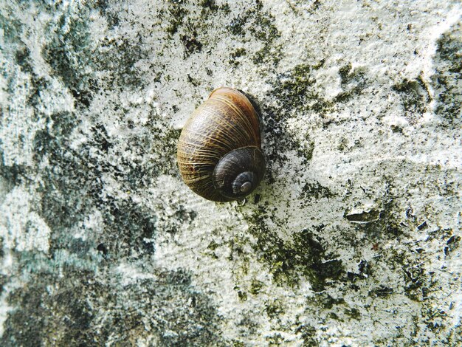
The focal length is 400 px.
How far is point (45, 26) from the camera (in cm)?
12.8
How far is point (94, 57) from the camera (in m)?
0.13
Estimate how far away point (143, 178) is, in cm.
13.1
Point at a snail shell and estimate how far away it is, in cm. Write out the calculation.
Position in the image: (221, 147)
Edge pixels: (218, 200), (226, 88)
Apparent span = sqrt((226 - 218)^2 + (200 - 88)^2) = 112 px
True span ≈ 3.1 cm
Distance from the camera = focal length * true span / apparent span = 400 * 3.1 / 112 = 11.1 cm
